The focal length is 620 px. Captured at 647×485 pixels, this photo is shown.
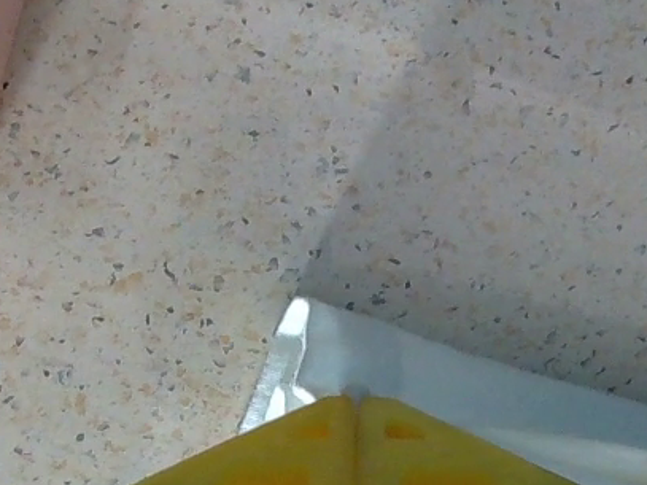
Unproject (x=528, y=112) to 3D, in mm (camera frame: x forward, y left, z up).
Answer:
(169, -57, 36)

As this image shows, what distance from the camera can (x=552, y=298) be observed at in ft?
0.583

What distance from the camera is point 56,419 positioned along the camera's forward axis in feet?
0.535

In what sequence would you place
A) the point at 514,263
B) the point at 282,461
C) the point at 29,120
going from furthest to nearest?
the point at 514,263, the point at 29,120, the point at 282,461

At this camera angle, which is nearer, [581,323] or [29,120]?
[29,120]

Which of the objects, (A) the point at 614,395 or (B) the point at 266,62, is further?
(A) the point at 614,395

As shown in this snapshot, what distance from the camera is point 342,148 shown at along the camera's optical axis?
0.163 m

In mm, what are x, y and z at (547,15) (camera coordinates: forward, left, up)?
(165, -62, 63)

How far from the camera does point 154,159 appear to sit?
0.157m

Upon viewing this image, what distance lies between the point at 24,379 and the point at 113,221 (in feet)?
0.150

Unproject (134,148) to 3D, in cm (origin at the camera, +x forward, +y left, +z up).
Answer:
(15.6, 4.7, 2.4)

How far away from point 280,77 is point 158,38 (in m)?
0.032

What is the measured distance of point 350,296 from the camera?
0.169 meters

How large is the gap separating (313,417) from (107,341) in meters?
0.094

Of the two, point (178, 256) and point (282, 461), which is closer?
point (282, 461)

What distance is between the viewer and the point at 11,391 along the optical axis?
0.527 feet

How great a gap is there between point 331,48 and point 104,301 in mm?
87

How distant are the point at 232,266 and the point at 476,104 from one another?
3.10 inches

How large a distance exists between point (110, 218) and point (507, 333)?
0.113 metres

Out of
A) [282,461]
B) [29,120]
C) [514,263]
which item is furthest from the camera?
[514,263]

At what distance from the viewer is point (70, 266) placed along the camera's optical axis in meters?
0.158

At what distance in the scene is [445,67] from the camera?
16.4 centimetres

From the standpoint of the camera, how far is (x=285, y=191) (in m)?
0.162
